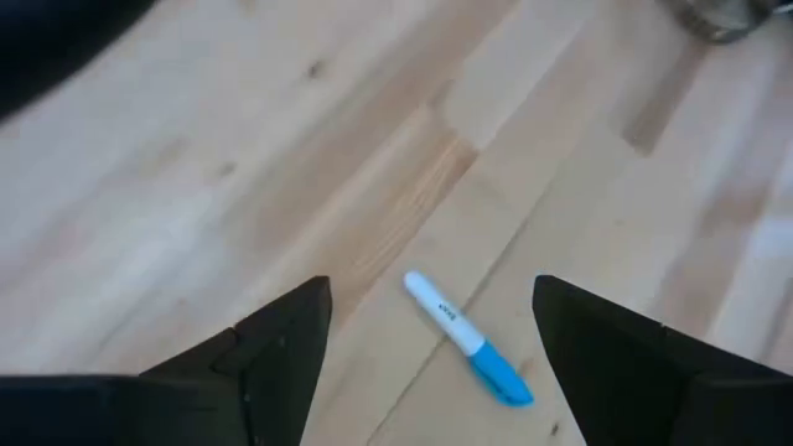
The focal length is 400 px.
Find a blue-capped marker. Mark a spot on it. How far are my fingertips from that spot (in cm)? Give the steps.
Where the fingertips would meet: at (436, 296), depth ≈ 11.0 cm
Blue-capped marker: at (499, 377), depth ≈ 19.7 cm
Forward = object depth - fingertip depth = 19.7 - 11.0 = 8.7 cm
Right of the fingertips ≈ 3.9 cm
Down from the fingertips ≈ 5.5 cm
Total distance = sqrt(forward^2 + right^2 + down^2) = sqrt(8.7^2 + 3.9^2 + 5.5^2) = 11.0 cm
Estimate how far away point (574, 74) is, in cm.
26.5
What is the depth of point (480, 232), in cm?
22.4
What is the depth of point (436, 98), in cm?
23.8
